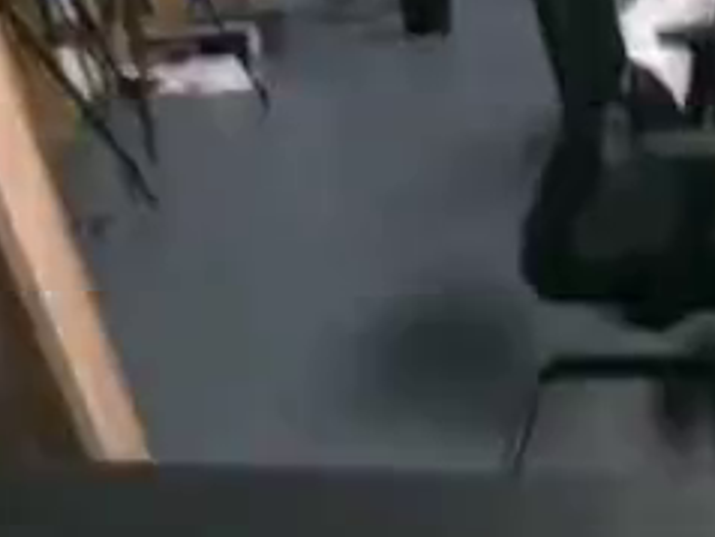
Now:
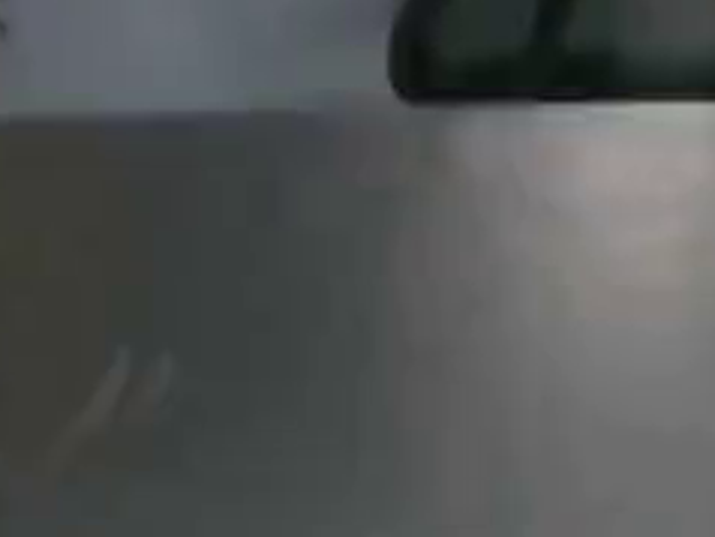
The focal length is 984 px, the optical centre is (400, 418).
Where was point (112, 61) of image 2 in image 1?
[254, 231]
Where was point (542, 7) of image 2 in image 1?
[688, 212]
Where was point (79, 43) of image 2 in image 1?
[224, 213]
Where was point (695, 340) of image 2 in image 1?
out of view
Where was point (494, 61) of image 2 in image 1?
[636, 263]
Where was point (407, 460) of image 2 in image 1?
out of view
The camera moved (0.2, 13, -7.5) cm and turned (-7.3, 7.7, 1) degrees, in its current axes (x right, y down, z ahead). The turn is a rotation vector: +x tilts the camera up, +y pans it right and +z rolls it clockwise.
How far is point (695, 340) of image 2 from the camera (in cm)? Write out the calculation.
Match in image 1: out of view, so can't triangulate
Estimated depth ~ 32.1 cm
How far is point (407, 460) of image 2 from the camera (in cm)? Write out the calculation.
Match in image 1: out of view, so can't triangulate
Estimated depth ~ 28.6 cm
